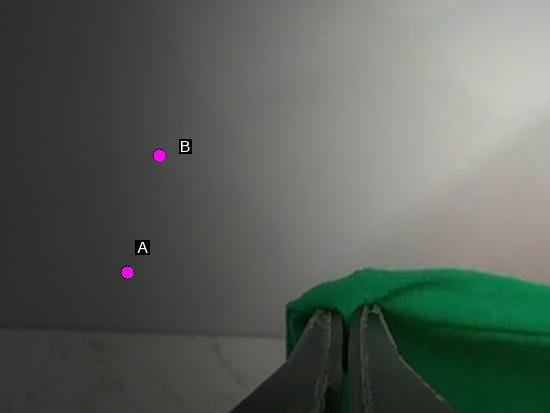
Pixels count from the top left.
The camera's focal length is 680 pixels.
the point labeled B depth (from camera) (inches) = 32.8
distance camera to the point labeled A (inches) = 36.3
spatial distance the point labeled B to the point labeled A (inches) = 7.1
